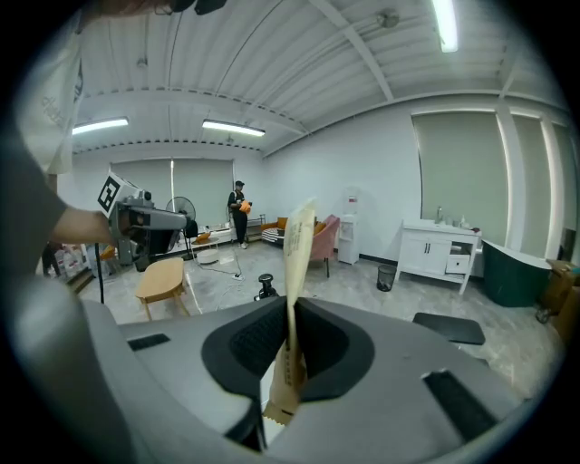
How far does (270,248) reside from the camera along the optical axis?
3442 mm

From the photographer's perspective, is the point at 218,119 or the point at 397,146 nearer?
the point at 397,146

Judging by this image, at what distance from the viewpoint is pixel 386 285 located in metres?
1.458

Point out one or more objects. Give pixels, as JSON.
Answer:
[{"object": "sachet", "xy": [295, 290]}]

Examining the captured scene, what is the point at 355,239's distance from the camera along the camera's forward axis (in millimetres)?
2230

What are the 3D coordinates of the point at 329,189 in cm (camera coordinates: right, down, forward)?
(85.6, -82.6, 283.7)

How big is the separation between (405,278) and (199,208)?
498.2 centimetres

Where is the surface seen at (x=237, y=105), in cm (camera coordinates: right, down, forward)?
(-88.6, -208.5, 177.1)

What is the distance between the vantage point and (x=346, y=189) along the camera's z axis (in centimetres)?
221.9

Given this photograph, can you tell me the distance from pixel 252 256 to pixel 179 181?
295.9 centimetres

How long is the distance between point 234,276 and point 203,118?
312.2 centimetres

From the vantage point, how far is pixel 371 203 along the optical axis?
2.222 m

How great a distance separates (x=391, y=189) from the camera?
6.324ft

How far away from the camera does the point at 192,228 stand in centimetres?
317.8

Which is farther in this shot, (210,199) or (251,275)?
(210,199)

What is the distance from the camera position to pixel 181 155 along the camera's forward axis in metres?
2.822

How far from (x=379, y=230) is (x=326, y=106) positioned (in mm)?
2531

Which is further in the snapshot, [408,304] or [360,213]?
[360,213]
